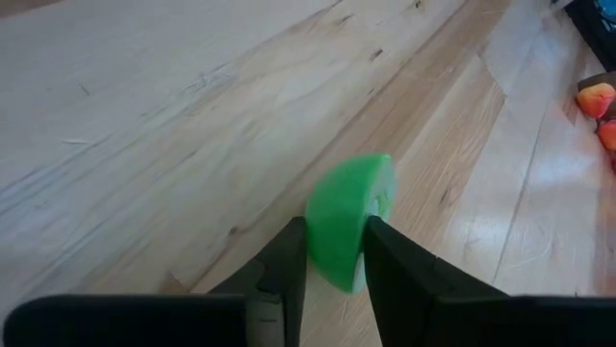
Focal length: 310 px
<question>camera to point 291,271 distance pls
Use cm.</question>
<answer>6.8 centimetres.</answer>
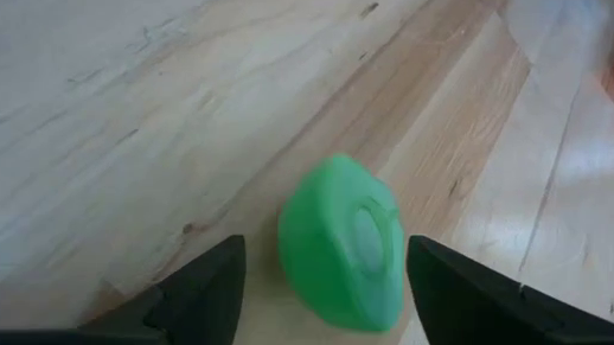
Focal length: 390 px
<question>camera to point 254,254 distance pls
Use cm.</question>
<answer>11.3 centimetres.</answer>
